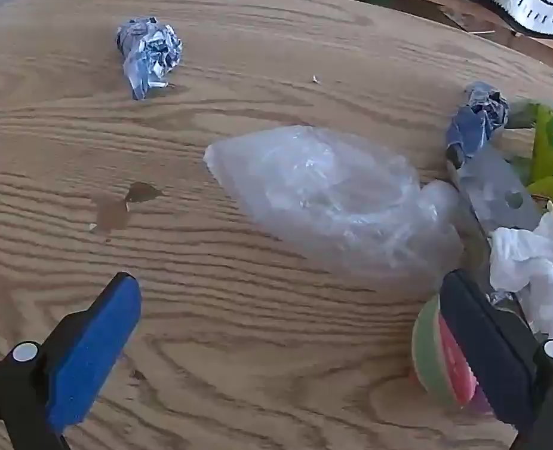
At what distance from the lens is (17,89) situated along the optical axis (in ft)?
0.709

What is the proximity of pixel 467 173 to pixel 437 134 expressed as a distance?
0.070 metres

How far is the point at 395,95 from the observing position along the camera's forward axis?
25.7cm

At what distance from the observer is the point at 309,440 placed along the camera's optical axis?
0.462 feet

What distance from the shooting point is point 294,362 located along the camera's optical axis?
0.158 meters

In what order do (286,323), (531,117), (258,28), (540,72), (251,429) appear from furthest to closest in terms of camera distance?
1. (540,72)
2. (258,28)
3. (531,117)
4. (286,323)
5. (251,429)

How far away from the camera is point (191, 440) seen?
13.5cm

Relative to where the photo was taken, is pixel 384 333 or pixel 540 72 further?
pixel 540 72

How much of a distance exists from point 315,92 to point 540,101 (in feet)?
0.840

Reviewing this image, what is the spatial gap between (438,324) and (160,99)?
20.9cm

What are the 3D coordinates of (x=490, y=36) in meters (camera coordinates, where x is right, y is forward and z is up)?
(0.981, 1.292, 0.821)

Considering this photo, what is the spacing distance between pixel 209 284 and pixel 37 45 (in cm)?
26.4

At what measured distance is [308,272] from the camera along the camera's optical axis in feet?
0.592

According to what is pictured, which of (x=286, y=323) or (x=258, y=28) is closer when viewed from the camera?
(x=286, y=323)

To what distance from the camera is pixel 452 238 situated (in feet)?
0.569

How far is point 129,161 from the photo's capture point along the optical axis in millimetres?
199

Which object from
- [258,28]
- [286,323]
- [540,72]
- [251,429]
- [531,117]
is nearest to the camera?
[251,429]

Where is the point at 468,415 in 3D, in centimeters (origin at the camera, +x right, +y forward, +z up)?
(9.4, 14.9, -10.0)

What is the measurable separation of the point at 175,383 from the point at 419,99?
256 millimetres

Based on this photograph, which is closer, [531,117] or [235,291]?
[235,291]

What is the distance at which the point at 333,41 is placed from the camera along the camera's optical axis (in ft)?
0.930

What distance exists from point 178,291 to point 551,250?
0.546 feet

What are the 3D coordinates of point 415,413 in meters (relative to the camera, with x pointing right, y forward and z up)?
(0.064, 0.150, -0.092)
